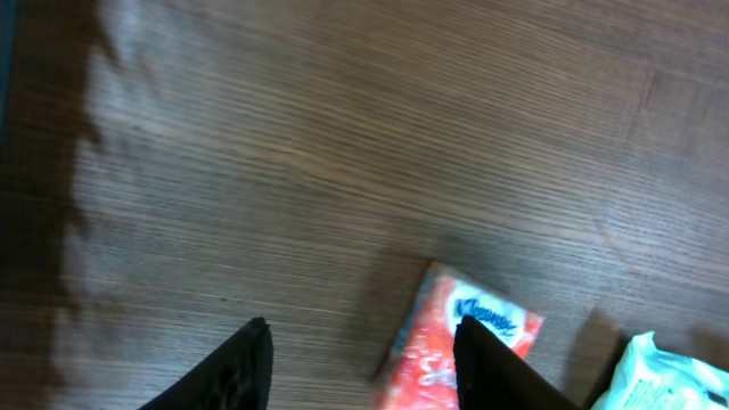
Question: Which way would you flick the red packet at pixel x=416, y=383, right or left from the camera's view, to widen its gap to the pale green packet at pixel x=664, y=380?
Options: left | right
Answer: left

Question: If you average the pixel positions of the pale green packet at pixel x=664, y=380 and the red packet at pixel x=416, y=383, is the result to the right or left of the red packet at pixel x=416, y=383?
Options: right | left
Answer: right

